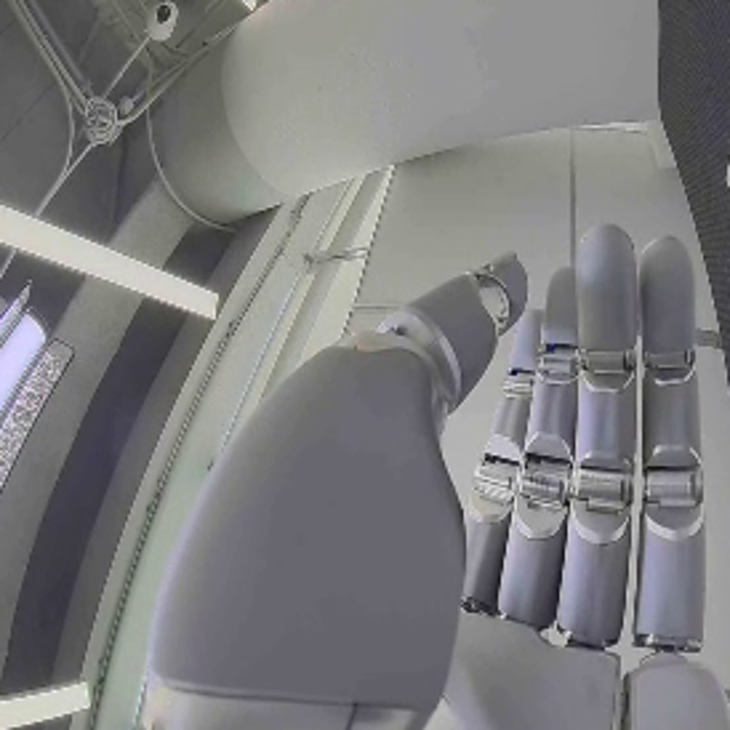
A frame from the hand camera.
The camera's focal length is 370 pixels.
So how far away from us is the spot at (728, 494) in this picture in feet?
Answer: 2.1 ft
how far away is the spot at (123, 195) from the camera in this shot
(in feet)
Answer: 5.6 ft
does the camera sit more than 2 ft from the spot at (107, 302)
(Y/N)
Answer: Y
